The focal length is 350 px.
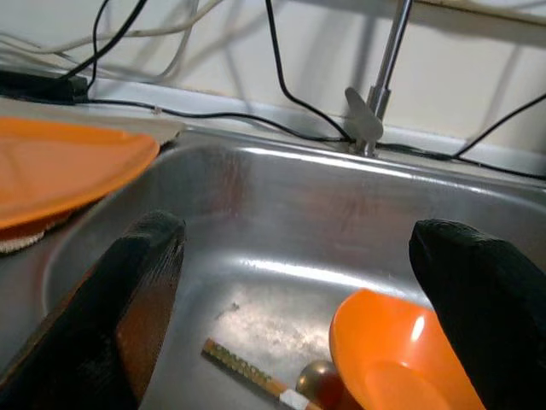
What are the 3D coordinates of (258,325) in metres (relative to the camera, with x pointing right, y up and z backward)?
(-0.018, -0.145, -0.393)

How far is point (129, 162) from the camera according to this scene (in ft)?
0.766

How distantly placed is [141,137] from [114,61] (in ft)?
0.915

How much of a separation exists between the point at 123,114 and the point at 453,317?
1.556ft

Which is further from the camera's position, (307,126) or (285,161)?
(307,126)

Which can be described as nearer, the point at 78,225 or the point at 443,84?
the point at 78,225

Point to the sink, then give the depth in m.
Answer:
(282, 213), 0.455 m

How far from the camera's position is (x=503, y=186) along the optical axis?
441 mm

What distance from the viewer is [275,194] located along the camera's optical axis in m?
0.445

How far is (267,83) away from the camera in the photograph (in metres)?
0.503

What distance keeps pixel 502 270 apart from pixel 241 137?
0.390 meters

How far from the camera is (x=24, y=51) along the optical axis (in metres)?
0.474

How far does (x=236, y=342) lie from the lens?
366 mm

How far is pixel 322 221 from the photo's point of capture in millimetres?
461

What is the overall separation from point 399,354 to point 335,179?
0.216 m

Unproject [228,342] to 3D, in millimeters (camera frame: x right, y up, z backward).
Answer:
(-48, -153, -364)

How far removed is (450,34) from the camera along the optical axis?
0.469 meters

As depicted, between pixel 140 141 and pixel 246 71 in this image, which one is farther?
pixel 246 71
